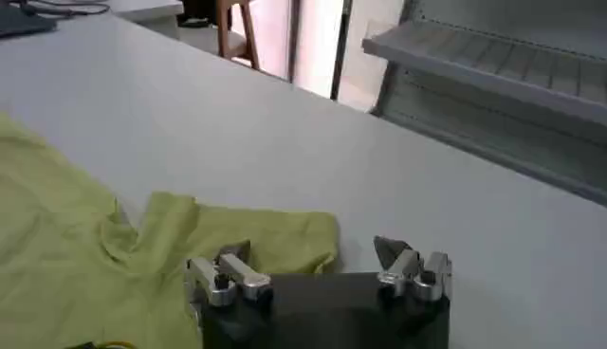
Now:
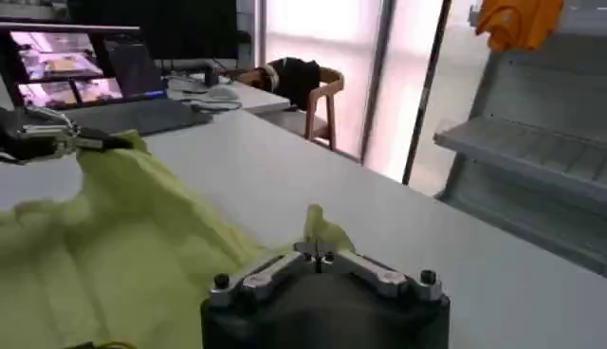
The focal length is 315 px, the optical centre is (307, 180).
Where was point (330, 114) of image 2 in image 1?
[247, 25]
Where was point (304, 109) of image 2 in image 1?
[216, 23]
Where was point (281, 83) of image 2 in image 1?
out of view
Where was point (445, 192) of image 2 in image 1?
[378, 107]
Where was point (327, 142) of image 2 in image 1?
[249, 62]
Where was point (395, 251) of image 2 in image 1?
[309, 189]
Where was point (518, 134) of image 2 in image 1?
[450, 36]
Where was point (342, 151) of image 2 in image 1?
[269, 72]
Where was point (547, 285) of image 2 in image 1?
[498, 209]
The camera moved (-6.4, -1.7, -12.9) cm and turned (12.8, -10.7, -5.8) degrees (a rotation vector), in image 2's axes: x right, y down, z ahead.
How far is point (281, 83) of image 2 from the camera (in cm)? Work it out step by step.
In image 1: out of view, so can't triangulate
Depth by eye: about 201.4 cm
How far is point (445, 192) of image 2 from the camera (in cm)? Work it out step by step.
In image 1: (378, 107)
Lens distortion: small
Without the rotation = (378, 107) rotated by (-12.8, 10.7, 5.8) degrees = (445, 187)
Disparity in y = 187 - 192 = -5 px, too small to triangulate
Depth by eye: about 142.9 cm
